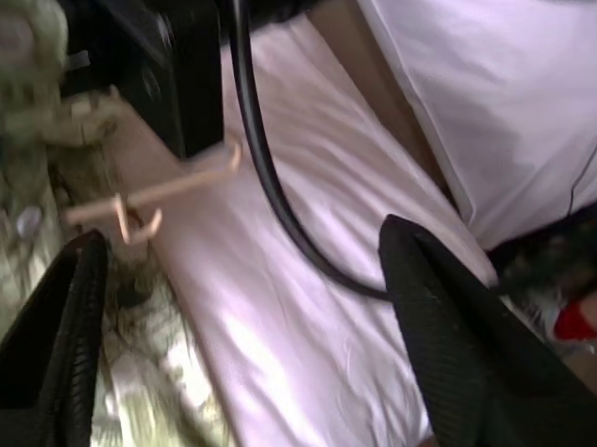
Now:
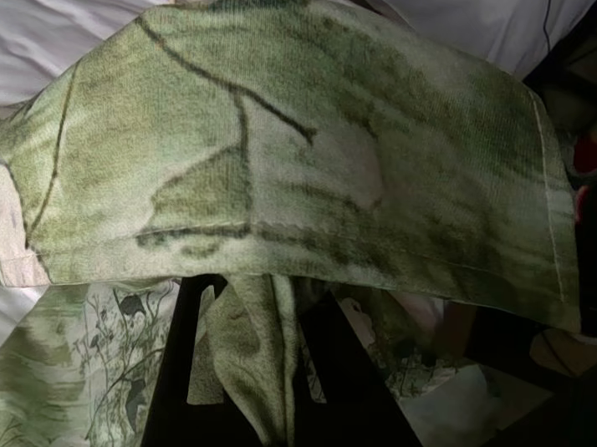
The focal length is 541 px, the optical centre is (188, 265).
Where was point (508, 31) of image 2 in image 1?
[528, 181]
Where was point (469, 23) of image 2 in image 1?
[491, 158]
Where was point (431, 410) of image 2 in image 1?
out of view
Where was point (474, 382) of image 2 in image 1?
out of view
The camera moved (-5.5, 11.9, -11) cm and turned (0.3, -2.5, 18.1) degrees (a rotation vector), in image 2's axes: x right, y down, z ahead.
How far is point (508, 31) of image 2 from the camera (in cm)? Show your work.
Match in image 1: (528, 181)
Lens distortion: too large to triangulate
Depth by eye ≈ 97.5 cm
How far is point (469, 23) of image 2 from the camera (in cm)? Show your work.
Match in image 1: (491, 158)
Lens distortion: too large to triangulate
Depth by eye ≈ 100.9 cm
